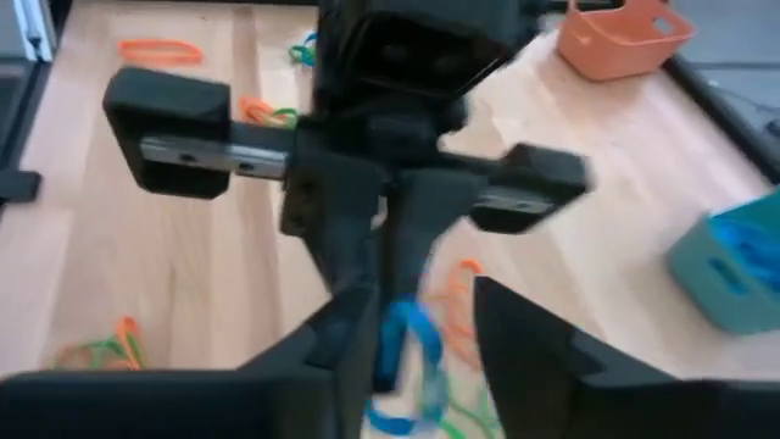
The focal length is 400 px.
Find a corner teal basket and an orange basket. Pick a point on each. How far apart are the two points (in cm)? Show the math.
Corner teal basket: pixel (737, 300), depth: about 29.5 cm
Orange basket: pixel (597, 34), depth: about 45.6 cm
Gap across the image: about 27.8 cm
Depth gap = 45.6 - 29.5 = 16.1 cm
Distance = sqrt(gap across the image^2 + depth gap^2) = sqrt(27.8^2 + 16.1^2) = 32.1 cm
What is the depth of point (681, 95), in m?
0.52
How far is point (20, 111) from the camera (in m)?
0.33
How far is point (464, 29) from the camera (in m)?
0.12
